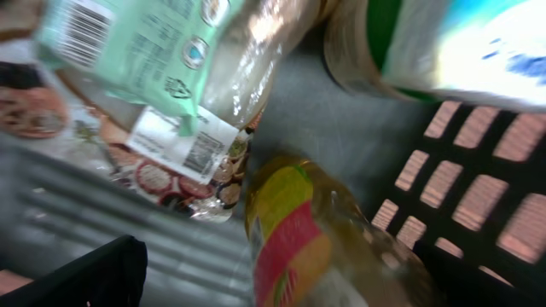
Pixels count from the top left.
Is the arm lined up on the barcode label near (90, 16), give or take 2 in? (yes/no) no
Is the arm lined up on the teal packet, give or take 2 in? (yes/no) no
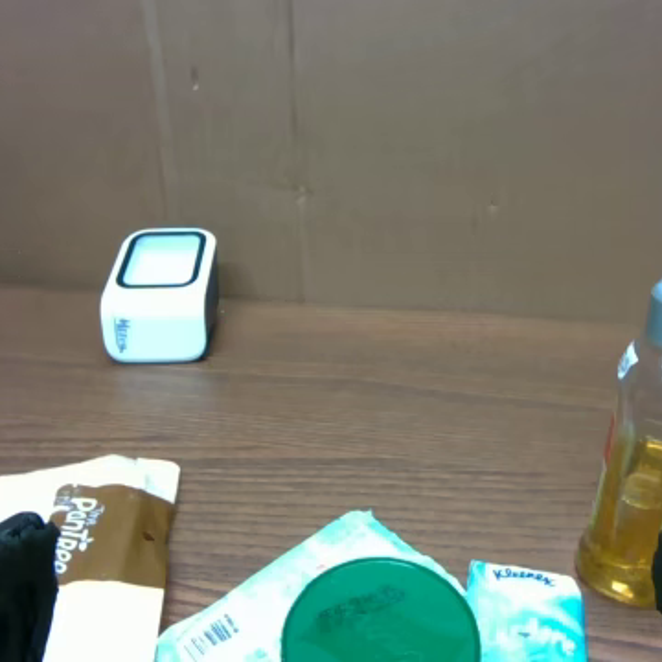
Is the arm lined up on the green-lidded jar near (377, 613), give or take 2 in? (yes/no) no
